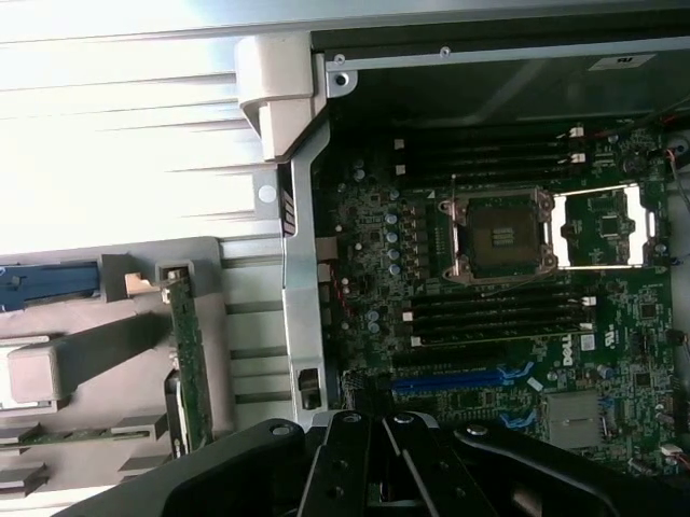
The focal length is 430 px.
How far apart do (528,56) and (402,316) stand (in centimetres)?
19.7

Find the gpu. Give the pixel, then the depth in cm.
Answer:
(185, 355), 29.8 cm

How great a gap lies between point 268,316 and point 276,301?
0.015m

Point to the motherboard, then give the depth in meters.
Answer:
[485,323], 0.348 meters

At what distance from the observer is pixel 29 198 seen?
366 mm

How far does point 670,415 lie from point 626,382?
0.154 ft

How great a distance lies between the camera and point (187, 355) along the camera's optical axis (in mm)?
300

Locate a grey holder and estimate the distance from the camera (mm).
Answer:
[102,355], 274 mm

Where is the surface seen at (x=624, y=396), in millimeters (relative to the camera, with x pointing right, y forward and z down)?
(238, 356, 113)

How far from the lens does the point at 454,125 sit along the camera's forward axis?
34.1 centimetres

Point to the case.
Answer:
(302, 323)

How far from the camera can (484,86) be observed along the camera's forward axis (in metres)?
0.254

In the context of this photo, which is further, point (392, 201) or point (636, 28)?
point (392, 201)

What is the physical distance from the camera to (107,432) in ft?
1.143

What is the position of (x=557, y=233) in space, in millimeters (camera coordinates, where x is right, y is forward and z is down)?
(172, 339, -25)

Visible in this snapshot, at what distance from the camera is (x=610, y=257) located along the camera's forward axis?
0.352 metres

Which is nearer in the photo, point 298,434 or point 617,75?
point 298,434

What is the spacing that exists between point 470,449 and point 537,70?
22.4cm

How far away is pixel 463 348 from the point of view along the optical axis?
349 mm

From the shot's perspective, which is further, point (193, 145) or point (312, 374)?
point (193, 145)

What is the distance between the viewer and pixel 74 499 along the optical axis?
370 mm
